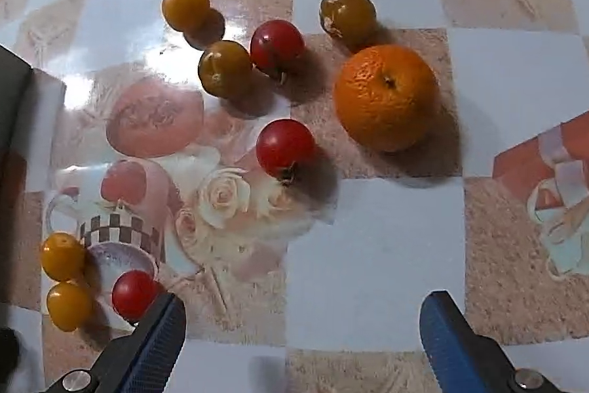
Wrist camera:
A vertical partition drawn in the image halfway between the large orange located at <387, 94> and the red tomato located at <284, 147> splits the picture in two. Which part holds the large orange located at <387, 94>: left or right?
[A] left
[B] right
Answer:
[B] right
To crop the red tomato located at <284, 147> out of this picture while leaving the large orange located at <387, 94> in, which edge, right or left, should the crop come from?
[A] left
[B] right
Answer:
[A] left
